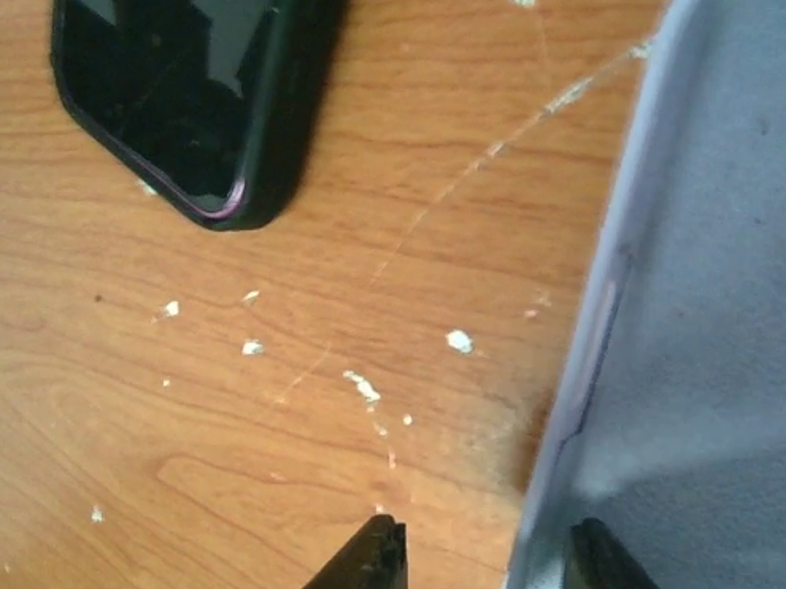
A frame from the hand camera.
**How much approach distance remains between the fingertips and the phone? Answer in cm.**
5.2

**am I lined up on the phone to within 3.7 cm**
No.

